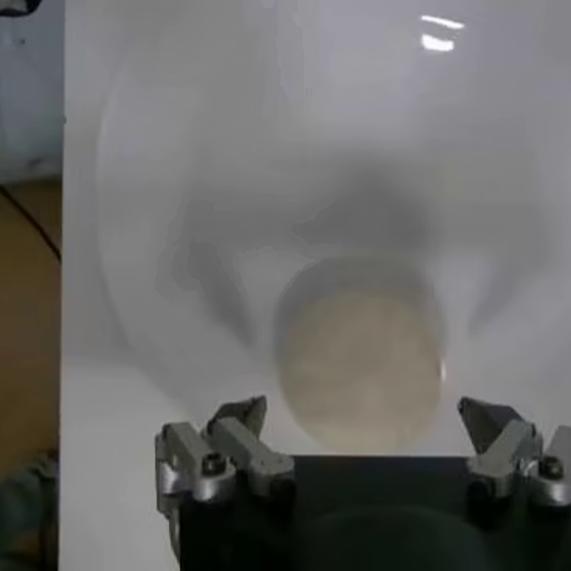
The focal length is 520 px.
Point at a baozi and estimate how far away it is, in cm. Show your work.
Location: (362, 363)
Edges: (280, 371), (439, 371)
Span in pixels = 439 - 280 = 159 px
Physical span ≈ 8.3 cm
Distance = focal length · physical span / span in pixels = 520 · 8.3 / 159 = 27.1 cm
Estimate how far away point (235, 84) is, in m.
0.26
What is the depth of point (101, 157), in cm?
24.5
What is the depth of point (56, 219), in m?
0.99
